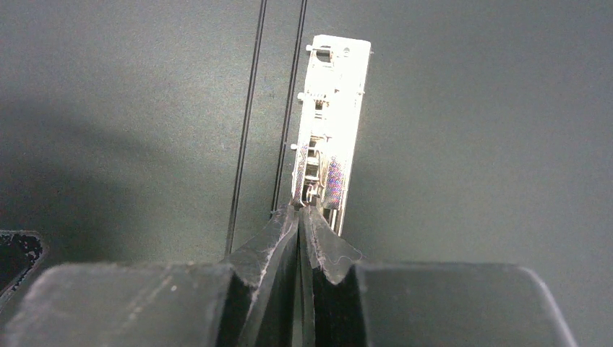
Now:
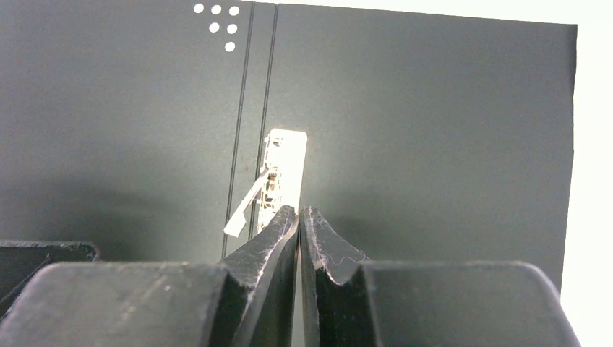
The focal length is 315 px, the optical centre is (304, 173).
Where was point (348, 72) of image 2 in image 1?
out of view
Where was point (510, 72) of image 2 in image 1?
out of view
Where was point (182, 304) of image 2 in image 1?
on the gripper
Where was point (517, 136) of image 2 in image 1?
out of view
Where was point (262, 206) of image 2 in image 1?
[294, 157]
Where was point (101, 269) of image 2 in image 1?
on the gripper
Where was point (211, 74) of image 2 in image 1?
out of view
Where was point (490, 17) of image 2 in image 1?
out of view
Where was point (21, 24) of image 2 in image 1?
out of view
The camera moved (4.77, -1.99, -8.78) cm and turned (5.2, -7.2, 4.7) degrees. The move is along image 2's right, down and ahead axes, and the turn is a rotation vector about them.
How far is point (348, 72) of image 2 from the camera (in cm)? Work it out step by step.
Match in image 1: out of view, so can't triangulate
Depth ~ 24.5 cm
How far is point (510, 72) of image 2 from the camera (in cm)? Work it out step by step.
Match in image 1: out of view, so can't triangulate
Depth ~ 23.6 cm
